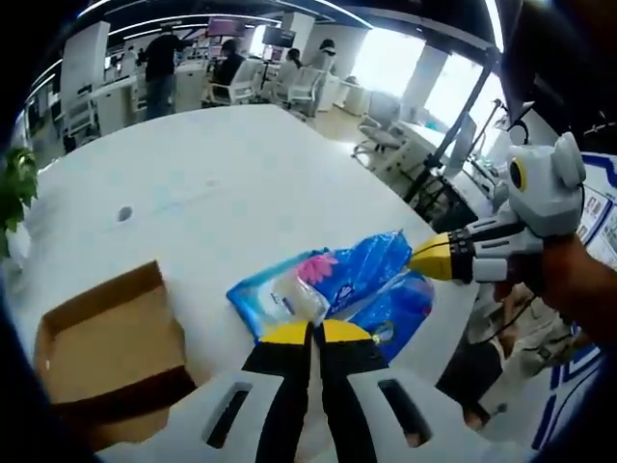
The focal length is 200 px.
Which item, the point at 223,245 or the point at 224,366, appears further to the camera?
the point at 223,245

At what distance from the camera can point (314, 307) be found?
10.5 centimetres

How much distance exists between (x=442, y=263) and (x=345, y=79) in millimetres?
4965

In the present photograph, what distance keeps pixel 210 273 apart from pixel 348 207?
335 mm

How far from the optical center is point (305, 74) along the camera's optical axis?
7.214 ft

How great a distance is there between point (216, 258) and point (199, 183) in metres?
0.21

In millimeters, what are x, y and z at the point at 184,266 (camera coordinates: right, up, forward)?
(-209, -59, 271)

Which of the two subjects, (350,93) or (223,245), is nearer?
(223,245)

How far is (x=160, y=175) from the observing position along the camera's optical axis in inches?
14.90

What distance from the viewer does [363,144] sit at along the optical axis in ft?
8.70

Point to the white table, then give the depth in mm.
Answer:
[222, 182], 418 mm

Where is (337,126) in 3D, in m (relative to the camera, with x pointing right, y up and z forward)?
(0.374, 1.765, 3.170)

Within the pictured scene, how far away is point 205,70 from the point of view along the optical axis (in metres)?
1.80

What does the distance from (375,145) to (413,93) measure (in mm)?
2429

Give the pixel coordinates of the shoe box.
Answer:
(106, 338)

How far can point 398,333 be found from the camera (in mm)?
125

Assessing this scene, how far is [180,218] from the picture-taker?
12.78 inches

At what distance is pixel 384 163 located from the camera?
95.94 inches

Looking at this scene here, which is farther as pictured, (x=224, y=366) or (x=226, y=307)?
(x=226, y=307)
